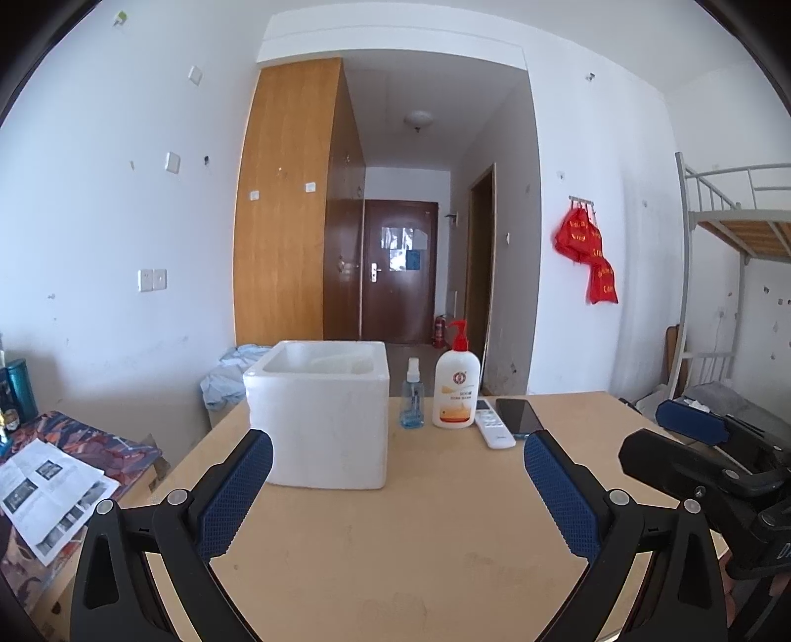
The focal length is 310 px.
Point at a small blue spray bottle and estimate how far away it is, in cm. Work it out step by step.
Pixel: (413, 391)
Edges: (411, 427), (412, 357)
Apparent size = √((412 - 411)² + (427 - 357)²) = 70 px
Real size ≈ 13.1 cm
Distance from the camera = focal length · real size / apparent size = 310 · 13.1 / 70 = 58.0 cm
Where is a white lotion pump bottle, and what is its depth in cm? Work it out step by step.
Pixel: (457, 382)
Edges: (453, 428), (462, 319)
Apparent size = √((462 - 453)² + (428 - 319)²) = 109 px
Real size ≈ 19.8 cm
Distance from the camera = focal length · real size / apparent size = 310 · 19.8 / 109 = 56.3 cm
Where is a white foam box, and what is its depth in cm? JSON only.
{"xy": [317, 395], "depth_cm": 33.2}
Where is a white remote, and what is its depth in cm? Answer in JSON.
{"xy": [490, 424], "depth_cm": 52.0}
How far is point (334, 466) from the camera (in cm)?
35.7
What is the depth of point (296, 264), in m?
1.681
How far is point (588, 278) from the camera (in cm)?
164.0
